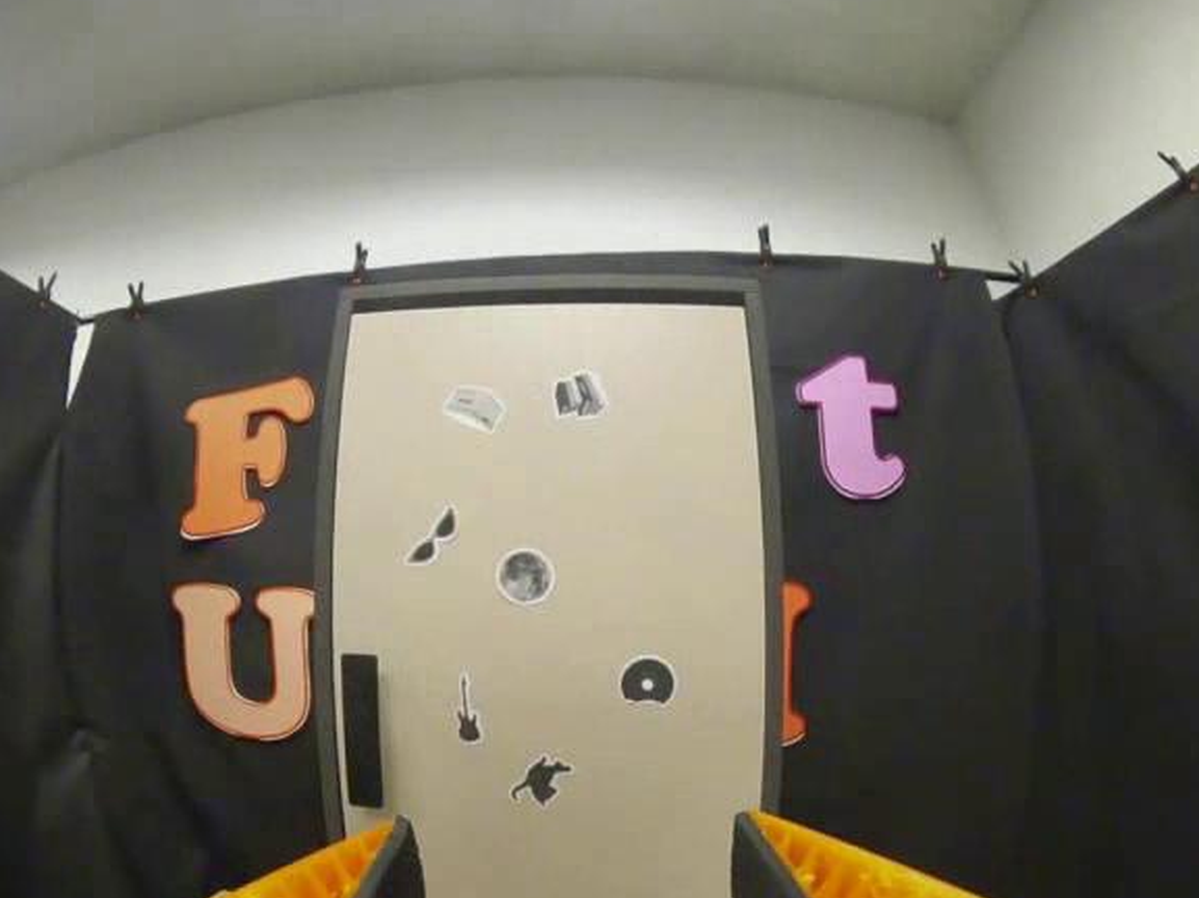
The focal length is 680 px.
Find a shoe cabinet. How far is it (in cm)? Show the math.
Location: (551, 662)
Edge pixels: (333, 658), (780, 658)
Apparent span = 780 - 333 = 447 px
True span ≈ 34.5 cm
Depth = focal length * true span / apparent span = 680 * 34.5 / 447 = 52.5 cm
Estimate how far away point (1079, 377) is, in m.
0.930
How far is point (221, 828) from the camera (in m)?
1.026
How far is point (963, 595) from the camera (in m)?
1.037
